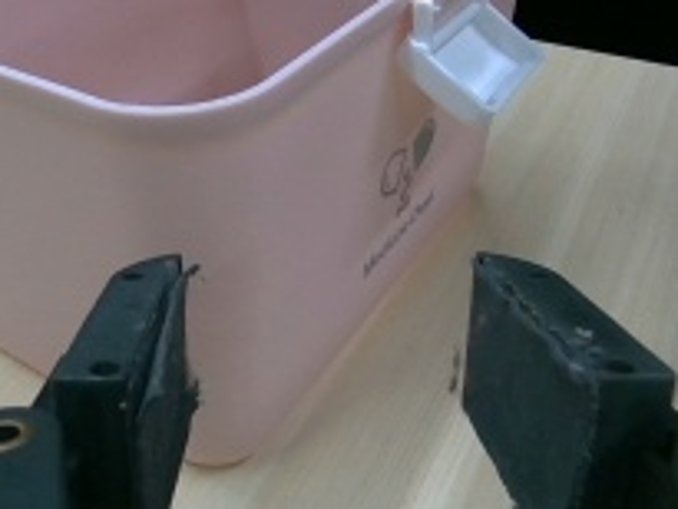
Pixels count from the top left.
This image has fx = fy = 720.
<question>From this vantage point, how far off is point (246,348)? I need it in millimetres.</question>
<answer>193 mm</answer>
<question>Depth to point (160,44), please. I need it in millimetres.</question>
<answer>335 mm</answer>
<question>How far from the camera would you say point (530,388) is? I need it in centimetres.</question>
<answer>8.6 cm</answer>
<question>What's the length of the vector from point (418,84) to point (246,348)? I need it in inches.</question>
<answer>3.4 in</answer>
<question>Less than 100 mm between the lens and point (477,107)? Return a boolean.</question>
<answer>false</answer>
